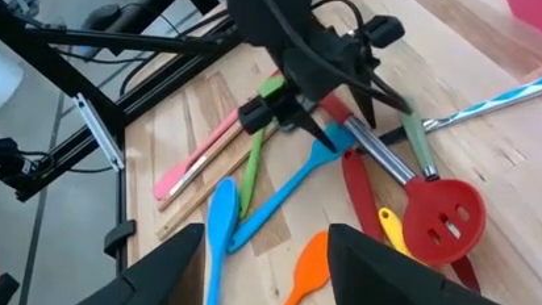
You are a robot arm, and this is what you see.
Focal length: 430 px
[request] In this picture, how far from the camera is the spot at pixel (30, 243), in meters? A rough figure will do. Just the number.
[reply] 2.41
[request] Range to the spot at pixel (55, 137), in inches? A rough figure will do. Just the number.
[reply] 116
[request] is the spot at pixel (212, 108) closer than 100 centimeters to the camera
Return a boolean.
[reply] True
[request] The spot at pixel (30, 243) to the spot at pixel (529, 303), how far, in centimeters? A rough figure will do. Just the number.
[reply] 269
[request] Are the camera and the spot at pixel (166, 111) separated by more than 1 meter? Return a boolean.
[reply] False
